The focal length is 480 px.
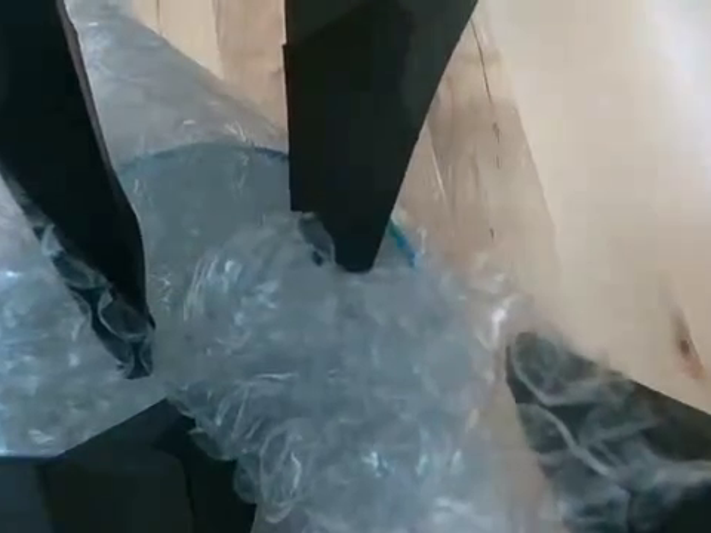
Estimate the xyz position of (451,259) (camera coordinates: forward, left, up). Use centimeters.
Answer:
(19.8, -3.9, 0.3)

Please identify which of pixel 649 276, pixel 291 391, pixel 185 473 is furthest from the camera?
pixel 649 276

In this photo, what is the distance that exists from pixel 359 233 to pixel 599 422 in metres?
0.048

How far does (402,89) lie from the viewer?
69 mm

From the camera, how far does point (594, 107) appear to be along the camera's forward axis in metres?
0.219

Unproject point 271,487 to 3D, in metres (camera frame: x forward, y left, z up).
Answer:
(0.080, 0.014, -0.037)

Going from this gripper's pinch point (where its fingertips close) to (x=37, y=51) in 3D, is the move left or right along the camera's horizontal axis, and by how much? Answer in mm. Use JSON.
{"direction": "left", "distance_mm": 44}

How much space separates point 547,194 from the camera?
20.8 cm

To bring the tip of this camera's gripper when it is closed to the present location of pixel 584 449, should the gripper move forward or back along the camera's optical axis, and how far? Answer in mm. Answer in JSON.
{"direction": "back", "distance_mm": 32}

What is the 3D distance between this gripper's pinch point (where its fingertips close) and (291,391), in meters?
0.032

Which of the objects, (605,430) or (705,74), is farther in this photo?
(705,74)

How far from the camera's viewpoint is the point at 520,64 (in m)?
0.223

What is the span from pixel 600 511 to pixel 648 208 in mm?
174

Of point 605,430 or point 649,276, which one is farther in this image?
point 649,276

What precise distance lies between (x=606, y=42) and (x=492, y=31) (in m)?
0.055

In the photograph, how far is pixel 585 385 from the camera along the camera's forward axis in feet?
0.262

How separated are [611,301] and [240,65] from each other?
189 millimetres

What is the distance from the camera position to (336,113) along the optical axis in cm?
7.3

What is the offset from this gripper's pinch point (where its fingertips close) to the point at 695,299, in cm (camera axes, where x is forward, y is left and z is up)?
(9.1, -13.2, 0.5)

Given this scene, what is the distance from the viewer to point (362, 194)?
77mm

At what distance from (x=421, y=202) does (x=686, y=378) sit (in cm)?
12.8

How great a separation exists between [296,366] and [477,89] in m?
0.178

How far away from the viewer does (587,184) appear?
210 mm

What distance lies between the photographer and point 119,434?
6.1 cm

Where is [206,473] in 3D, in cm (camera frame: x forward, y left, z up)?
(6.2, 1.9, -2.7)

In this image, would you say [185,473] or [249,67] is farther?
[249,67]

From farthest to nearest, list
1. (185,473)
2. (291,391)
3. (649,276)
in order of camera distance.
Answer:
(649,276) → (291,391) → (185,473)
